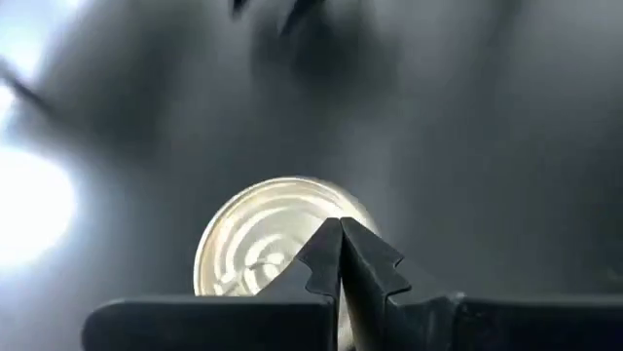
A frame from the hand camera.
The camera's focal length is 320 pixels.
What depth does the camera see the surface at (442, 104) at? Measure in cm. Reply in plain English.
From the viewpoint of this photo, the surface at (442, 104) is 21.1 centimeters away.
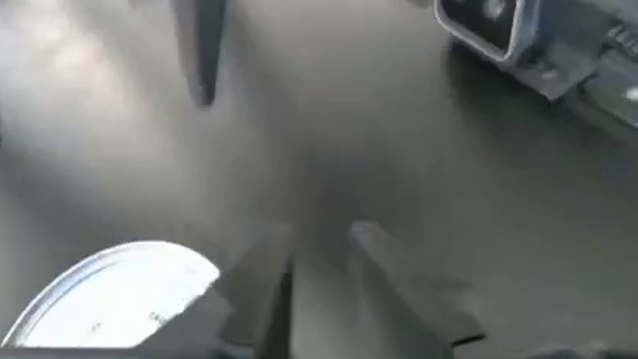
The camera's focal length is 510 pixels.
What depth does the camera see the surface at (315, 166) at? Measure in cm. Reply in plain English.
From the viewpoint of this photo, the surface at (315, 166) is 20.5 centimeters away.
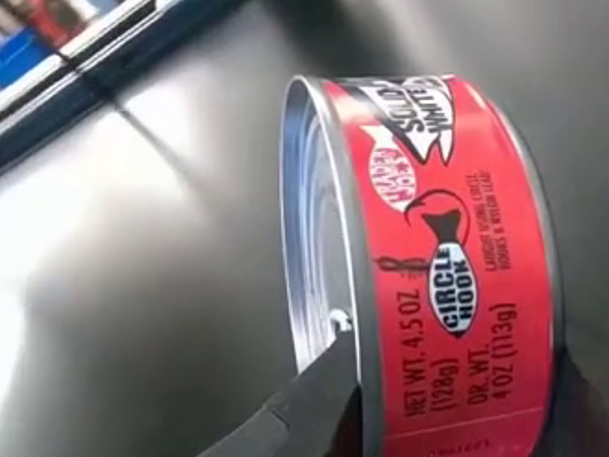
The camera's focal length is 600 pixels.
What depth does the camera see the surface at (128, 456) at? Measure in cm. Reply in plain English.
From the viewpoint of this photo, the surface at (128, 456) is 19.9 centimeters away.
